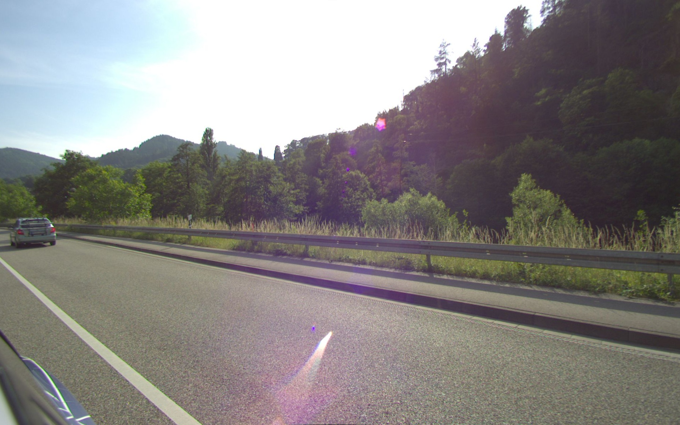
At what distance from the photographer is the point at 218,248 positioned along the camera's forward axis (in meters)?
13.8

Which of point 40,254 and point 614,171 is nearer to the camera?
point 40,254

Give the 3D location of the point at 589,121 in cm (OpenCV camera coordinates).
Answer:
(4856, -1662, 6742)

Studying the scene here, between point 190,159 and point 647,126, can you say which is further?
point 647,126

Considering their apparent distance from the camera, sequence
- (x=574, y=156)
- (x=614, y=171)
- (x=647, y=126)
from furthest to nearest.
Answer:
(x=647, y=126), (x=574, y=156), (x=614, y=171)

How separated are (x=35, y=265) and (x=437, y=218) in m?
21.4

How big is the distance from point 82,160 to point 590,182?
72024 millimetres

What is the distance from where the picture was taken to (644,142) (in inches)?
2055

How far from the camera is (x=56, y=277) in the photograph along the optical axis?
8.91 meters

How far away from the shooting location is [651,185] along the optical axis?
47972 mm

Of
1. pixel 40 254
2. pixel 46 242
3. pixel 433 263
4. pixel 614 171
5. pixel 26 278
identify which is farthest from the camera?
pixel 614 171

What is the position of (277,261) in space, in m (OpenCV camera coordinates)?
(-1.58, 1.34, 9.76)

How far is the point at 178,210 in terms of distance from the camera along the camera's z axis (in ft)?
197

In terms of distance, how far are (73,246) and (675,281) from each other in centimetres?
2403

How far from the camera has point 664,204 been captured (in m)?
48.5

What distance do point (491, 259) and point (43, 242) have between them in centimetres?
1933

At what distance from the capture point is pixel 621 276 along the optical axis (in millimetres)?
5699

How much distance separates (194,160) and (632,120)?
77.8m

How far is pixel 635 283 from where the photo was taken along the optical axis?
17.6 ft

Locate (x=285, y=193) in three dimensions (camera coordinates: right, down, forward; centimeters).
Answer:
(-565, -197, 4032)

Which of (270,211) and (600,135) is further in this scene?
(600,135)

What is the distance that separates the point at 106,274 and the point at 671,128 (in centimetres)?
8412

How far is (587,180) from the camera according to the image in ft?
178
